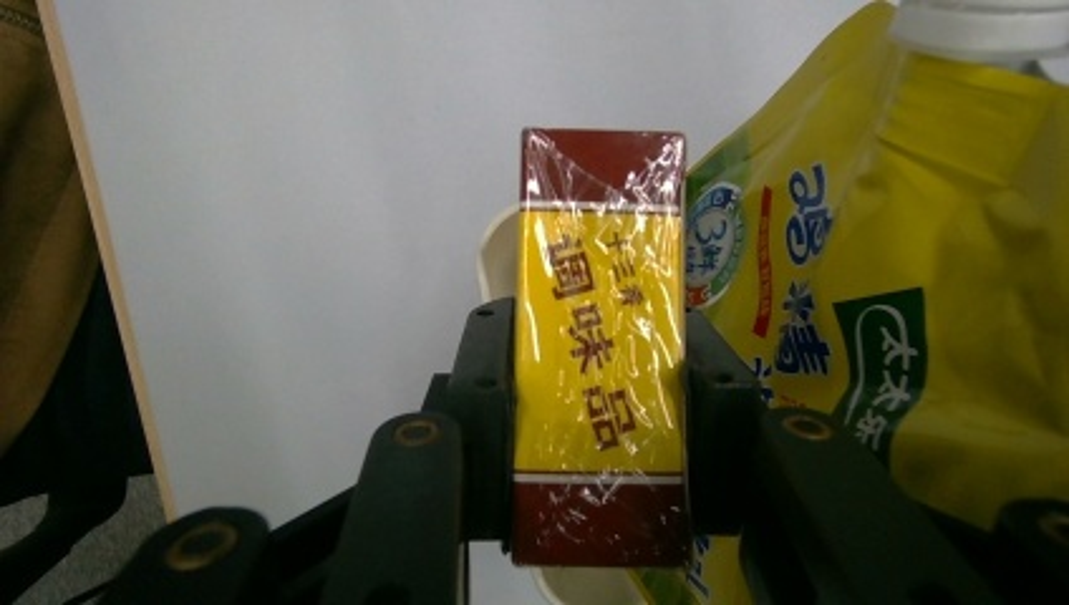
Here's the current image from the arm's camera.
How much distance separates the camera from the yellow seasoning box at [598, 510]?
~7.8 centimetres
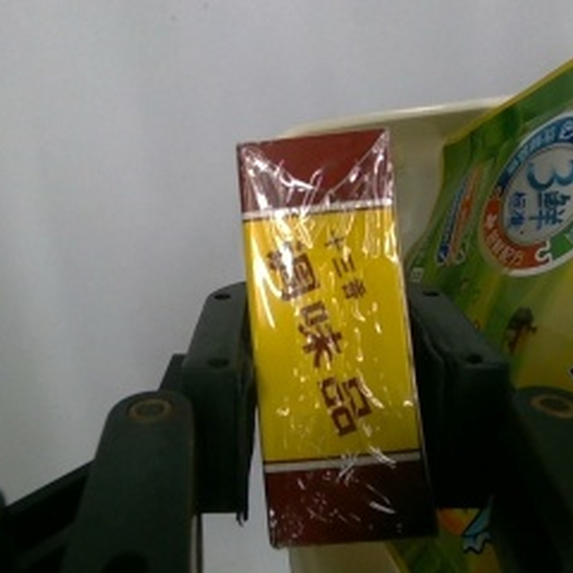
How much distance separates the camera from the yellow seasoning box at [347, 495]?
~7.8 centimetres
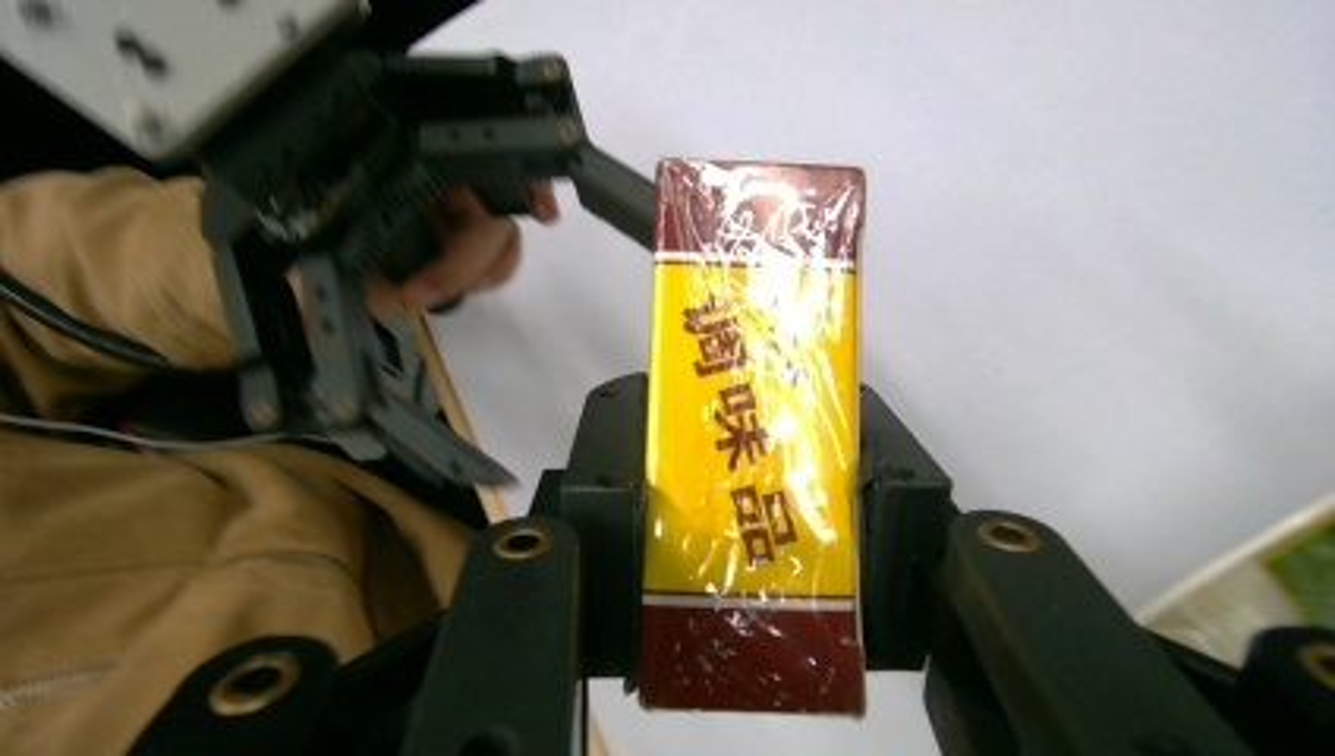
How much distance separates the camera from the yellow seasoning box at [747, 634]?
~7.8 centimetres
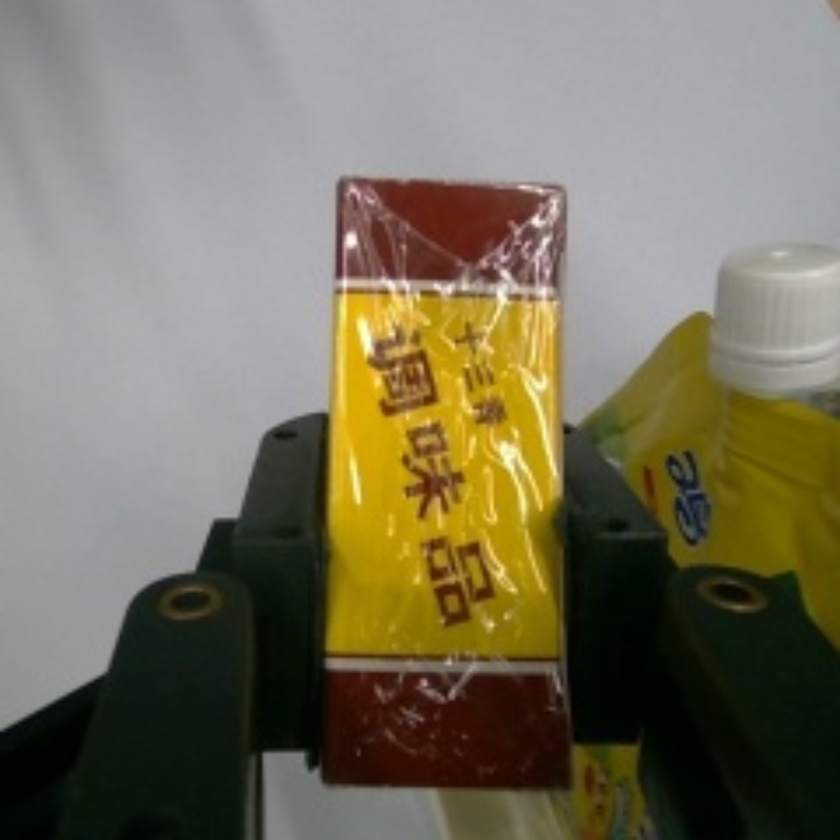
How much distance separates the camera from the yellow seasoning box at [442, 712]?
~7.8 centimetres
